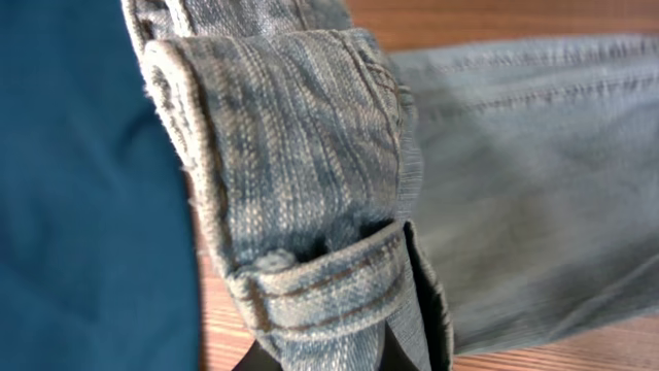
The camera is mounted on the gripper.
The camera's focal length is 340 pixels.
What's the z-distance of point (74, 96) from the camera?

24.9cm

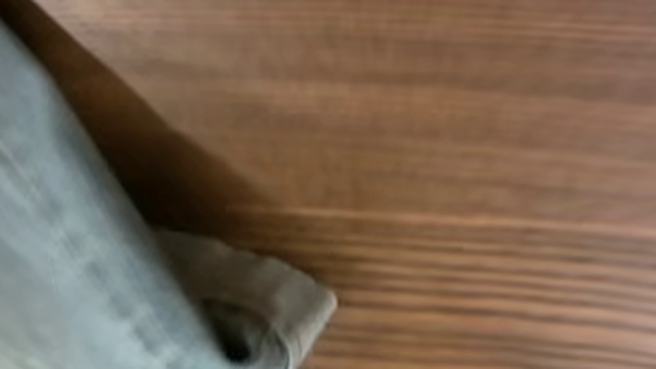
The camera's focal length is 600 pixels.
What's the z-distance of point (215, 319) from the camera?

16.4cm

